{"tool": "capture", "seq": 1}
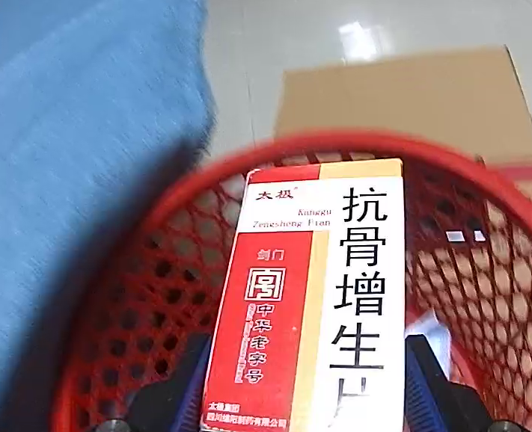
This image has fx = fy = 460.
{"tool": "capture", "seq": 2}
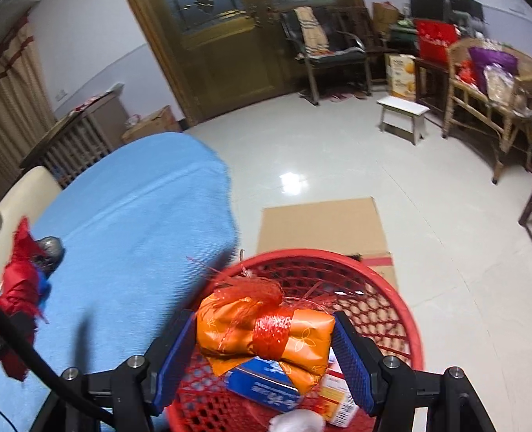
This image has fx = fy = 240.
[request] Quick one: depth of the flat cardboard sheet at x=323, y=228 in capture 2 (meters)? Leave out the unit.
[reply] 0.420
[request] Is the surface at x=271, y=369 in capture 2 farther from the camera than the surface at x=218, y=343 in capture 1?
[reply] Yep.
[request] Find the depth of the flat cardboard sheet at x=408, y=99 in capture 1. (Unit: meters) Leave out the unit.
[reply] 0.376
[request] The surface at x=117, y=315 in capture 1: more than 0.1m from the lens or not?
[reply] Yep.
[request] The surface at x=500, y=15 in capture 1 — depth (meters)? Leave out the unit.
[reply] 1.021
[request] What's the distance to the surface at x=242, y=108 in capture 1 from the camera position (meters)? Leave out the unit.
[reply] 1.163
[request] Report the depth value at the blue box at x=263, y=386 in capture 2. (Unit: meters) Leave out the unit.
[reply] 0.213
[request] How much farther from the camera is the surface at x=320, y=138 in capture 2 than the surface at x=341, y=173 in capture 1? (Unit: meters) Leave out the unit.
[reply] 1.427
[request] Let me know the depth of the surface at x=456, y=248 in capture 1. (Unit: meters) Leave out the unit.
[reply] 0.218
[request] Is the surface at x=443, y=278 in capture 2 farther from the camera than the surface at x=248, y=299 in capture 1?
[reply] Yep.
